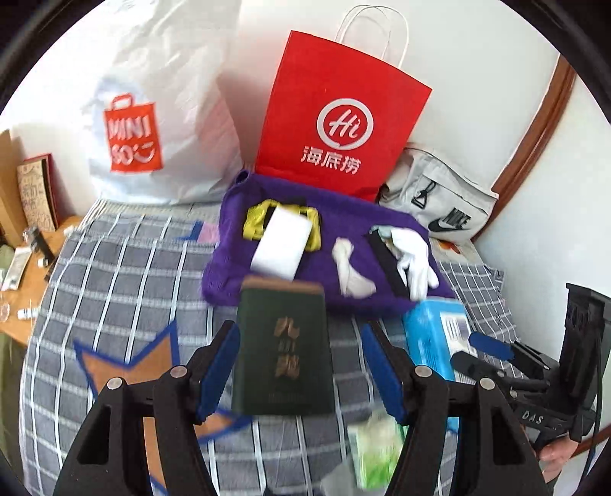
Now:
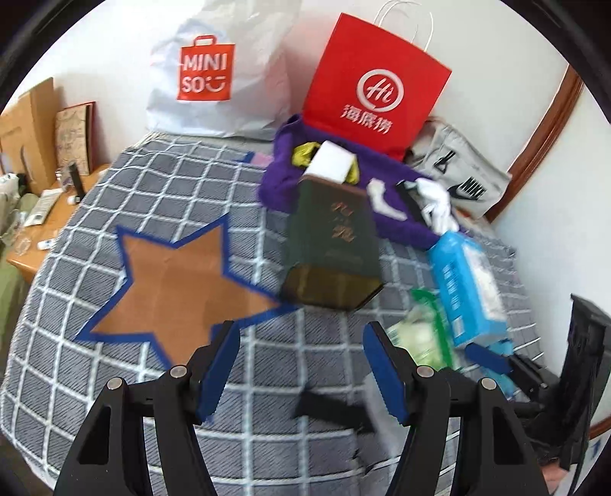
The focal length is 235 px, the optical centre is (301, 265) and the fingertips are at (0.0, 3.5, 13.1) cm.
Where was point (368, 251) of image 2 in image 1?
[315, 382]
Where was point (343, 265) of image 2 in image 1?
[288, 406]
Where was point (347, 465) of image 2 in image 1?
out of view
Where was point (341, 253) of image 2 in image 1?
[285, 394]
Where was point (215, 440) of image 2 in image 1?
out of view
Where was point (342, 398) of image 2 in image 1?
[301, 493]
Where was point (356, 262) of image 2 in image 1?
[301, 402]
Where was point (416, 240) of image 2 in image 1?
[387, 312]
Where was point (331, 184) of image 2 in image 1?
[277, 286]
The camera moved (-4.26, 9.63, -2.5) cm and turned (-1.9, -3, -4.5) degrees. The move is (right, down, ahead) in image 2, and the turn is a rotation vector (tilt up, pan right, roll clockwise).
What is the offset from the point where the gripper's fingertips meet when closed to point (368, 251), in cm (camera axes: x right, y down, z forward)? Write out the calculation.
Same point in image 1: (315, 382)
Lens distortion: too large to triangulate
Depth ≈ 19.0 cm
Right of the camera = (x − centre x) × depth ÷ focal length = (368 − 301) × 19.0 ÷ 235 = 5.4 cm
Down from the camera = (y − centre y) × depth ÷ focal length = (251 − 265) × 19.0 ÷ 235 = -1.1 cm
Offset = (right, down, depth) − fingertips = (5.4, -1.1, 19.0) − (0.0, 3.5, 13.1) = (5.4, -4.6, 5.9) cm
Between the fingers? no
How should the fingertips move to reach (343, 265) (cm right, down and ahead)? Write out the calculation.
Same point in image 1: (288, 406)
Lens distortion: too large to triangulate
Depth ≈ 17.4 cm
Right of the camera = (x − centre x) × depth ÷ focal length = (343 − 301) × 17.4 ÷ 235 = 3.1 cm
Down from the camera = (y − centre y) × depth ÷ focal length = (265 − 265) × 17.4 ÷ 235 = 0.0 cm
Offset = (right, down, depth) − fingertips = (3.1, 0.0, 17.4) − (0.0, 3.5, 13.1) = (3.1, -3.5, 4.3) cm
Between the fingers? no
